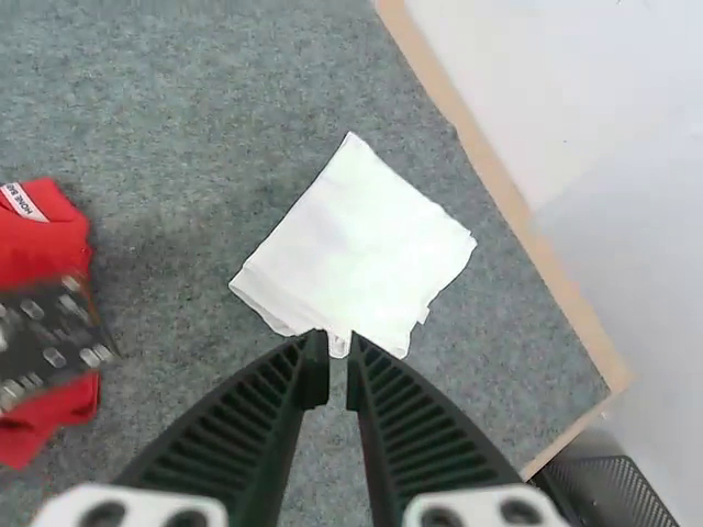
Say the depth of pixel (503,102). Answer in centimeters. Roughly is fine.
~51 centimeters
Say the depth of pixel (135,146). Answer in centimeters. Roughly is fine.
~38 centimeters
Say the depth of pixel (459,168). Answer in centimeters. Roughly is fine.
~49 centimeters
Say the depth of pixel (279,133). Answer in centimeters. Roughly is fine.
~43 centimeters
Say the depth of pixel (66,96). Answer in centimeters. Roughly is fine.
~37 centimeters
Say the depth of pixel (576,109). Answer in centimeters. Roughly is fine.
~45 centimeters
